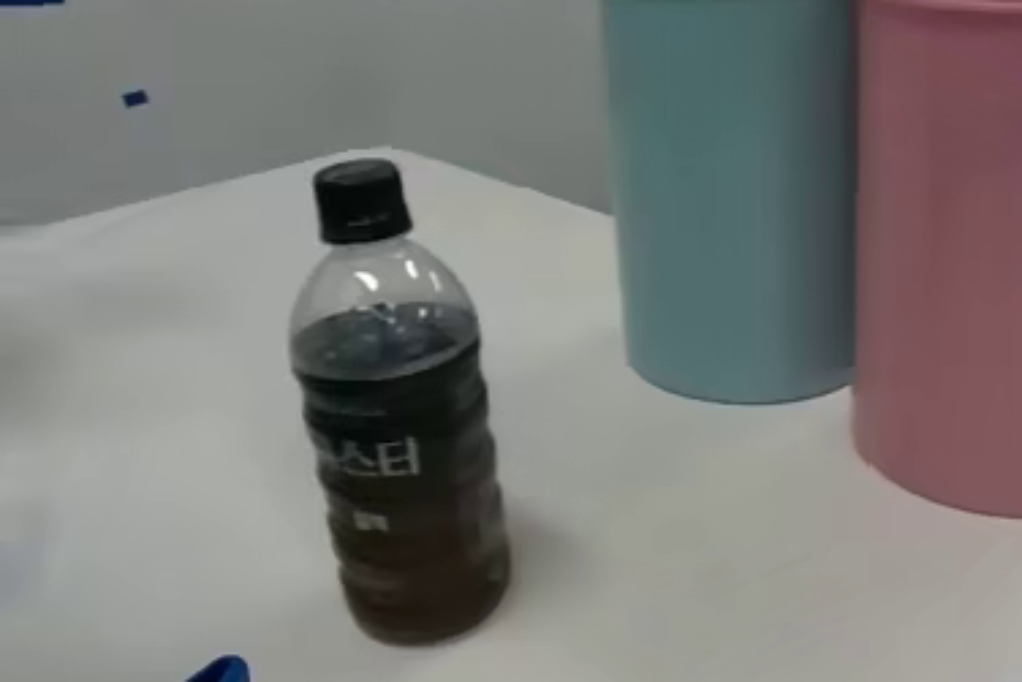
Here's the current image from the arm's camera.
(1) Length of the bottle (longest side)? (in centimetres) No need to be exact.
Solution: Around 19 cm long.
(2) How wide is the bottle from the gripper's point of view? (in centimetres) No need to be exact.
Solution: Best guess: 7 cm.
